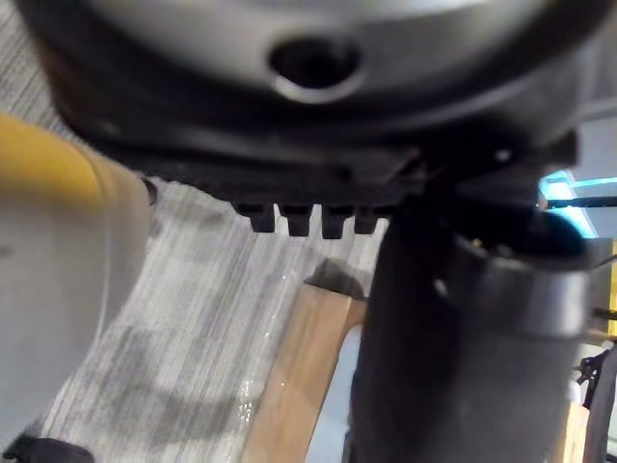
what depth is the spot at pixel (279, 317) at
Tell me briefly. 789 millimetres, roughly.
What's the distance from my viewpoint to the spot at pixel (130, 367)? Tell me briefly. The camera is 588 millimetres from the spot at pixel (130, 367).
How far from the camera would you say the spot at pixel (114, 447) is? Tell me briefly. That's 582 millimetres.
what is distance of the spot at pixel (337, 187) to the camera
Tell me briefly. Close to 68 millimetres.
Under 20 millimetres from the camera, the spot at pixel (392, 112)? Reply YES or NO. NO
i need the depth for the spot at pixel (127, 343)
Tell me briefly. Approximately 580 millimetres.
